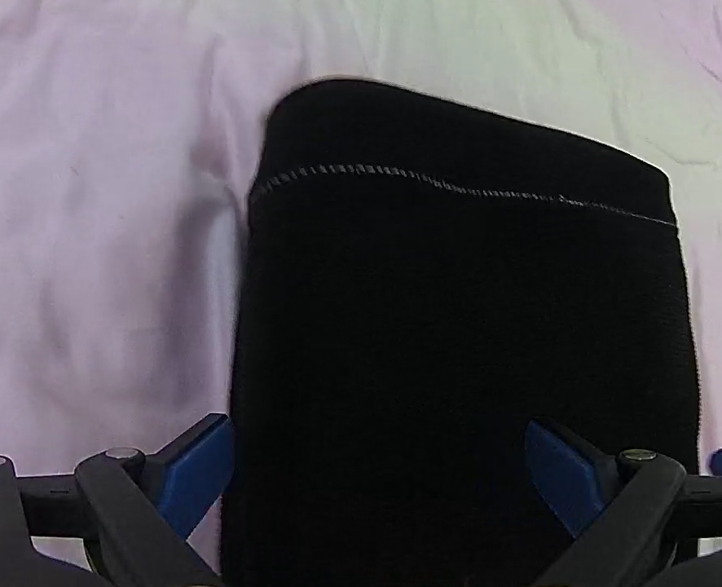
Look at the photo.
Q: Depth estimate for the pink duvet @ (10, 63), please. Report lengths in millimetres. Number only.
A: 203
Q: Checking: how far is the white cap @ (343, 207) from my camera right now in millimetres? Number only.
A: No white cap visible.
